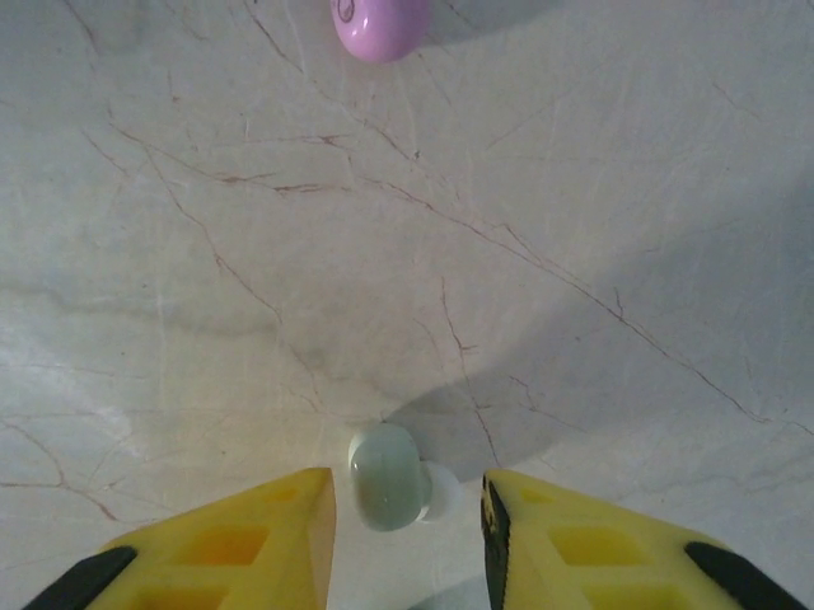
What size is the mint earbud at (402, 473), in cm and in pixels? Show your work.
Physical span ≈ 1.9 cm
Edges: (390, 425), (414, 519)
Span in the image = √((414 − 390)² + (519 − 425)²) = 97 px
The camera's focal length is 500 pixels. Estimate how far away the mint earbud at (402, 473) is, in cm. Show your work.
Distance = focal length × physical span / span in the image = 500 × 1.9 / 97 = 9.8 cm
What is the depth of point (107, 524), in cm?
9.5
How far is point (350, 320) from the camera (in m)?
0.10
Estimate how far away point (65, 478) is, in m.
0.09
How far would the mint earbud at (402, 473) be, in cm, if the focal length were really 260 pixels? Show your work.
Distance = focal length × physical span / span in the image = 260 × 1.9 / 97 = 5.1 cm
